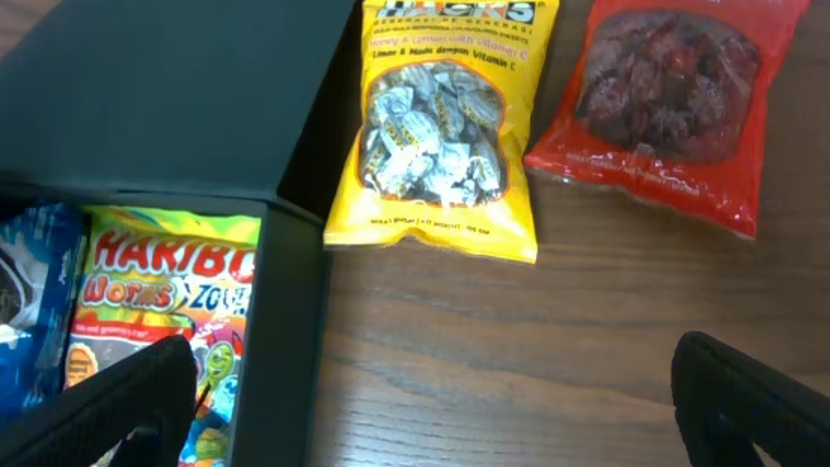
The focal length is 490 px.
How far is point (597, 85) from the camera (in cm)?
24.8
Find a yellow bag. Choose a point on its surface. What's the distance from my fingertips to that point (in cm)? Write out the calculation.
Where the fingertips would meet: at (425, 373), depth ≈ 9.5 cm
Yellow bag: at (458, 17), depth ≈ 26.6 cm
Ahead = object depth - fingertip depth = 26.6 - 9.5 = 17.1 cm
Right of the fingertips ≈ 1.8 cm
Down from the fingertips ≈ -13.1 cm
Distance = √(ahead² + right² + down²) = √(17.1² + 1.8² + (-13.1)²) = 21.6 cm
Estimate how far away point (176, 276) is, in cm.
26.3
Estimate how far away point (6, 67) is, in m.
0.275
